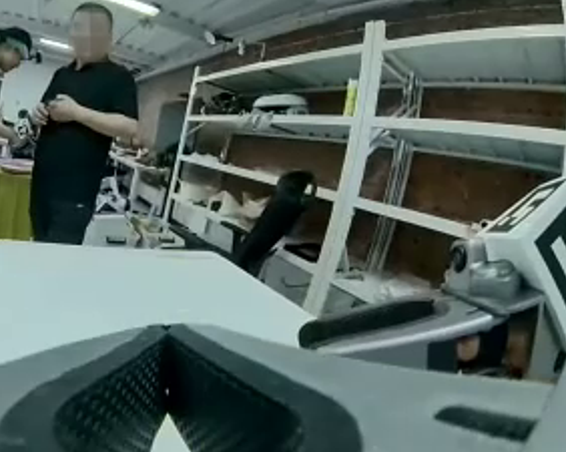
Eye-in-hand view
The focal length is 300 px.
- point (205, 9) observed depth: 3.21 m.
- point (209, 147) z distance from camera: 3.65 m.
- Euclidean point (153, 230)–point (205, 9): 2.88 m.
- depth order point (227, 147) vs point (374, 336) - farther: Point (227, 147).
- distance from camera to point (75, 39): 0.88 m.
- distance camera to point (259, 77): 2.59 m.
- range to point (153, 230): 2.70 m.
